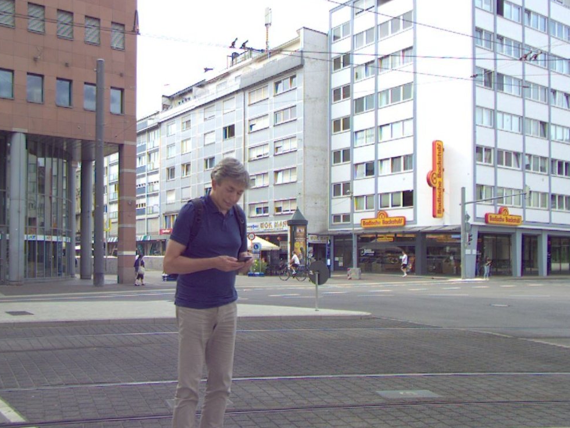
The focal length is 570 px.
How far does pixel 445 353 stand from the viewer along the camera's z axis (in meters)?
8.98

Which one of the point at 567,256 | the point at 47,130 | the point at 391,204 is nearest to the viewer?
the point at 47,130

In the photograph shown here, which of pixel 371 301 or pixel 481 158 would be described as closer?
pixel 371 301

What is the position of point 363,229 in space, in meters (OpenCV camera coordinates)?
(6.75, 1.32, 52.58)

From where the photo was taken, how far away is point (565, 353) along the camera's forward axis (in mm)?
9411

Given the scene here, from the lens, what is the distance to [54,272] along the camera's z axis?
28.2m

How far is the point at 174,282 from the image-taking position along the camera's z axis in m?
3.49

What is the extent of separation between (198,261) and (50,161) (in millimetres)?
27316

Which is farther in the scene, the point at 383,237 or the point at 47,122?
the point at 383,237

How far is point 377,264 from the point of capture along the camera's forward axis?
5687cm

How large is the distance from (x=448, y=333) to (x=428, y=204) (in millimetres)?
36870

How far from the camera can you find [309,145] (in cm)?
5473

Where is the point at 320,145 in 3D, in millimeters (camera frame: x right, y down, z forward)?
(3184, -6136, 55725)

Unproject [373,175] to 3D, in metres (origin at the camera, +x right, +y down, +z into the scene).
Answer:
(7.35, -3.14, 51.54)

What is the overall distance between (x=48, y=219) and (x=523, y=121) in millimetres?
39775

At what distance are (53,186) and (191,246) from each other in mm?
27239

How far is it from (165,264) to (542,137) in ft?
177

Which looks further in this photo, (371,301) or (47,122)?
(47,122)

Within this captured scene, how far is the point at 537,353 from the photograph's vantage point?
363 inches

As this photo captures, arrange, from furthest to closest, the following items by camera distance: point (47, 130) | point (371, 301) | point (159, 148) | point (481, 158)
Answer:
point (159, 148) > point (481, 158) > point (47, 130) > point (371, 301)

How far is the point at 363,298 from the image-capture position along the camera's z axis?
1844 cm

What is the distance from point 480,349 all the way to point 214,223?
279 inches

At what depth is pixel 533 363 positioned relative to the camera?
28.1 feet
